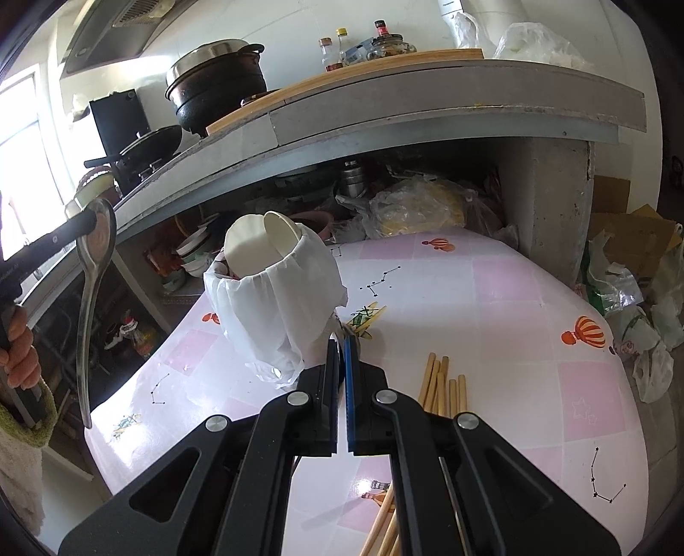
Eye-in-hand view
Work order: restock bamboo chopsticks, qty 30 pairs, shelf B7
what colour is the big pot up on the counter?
Black, with a silver-coloured top.

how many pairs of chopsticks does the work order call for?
30 pairs

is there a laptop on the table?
No, no laptop there.

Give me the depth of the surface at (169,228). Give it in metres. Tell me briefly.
Maybe 1.033m.

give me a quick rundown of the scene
A kitchen seen from above a gripper, with a patterned table holding a white bag-covered container and some wooden sticks. Behind it is a grey counter with a dark pot, a pan and some bottles on top, and clutter on the shelf below. A hand at the left holds another black tool next to a ladle-like metal utensil.

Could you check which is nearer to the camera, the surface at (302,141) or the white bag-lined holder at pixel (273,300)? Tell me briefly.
It's the white bag-lined holder at pixel (273,300).

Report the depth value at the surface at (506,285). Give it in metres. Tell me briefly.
Depth: 0.324m.

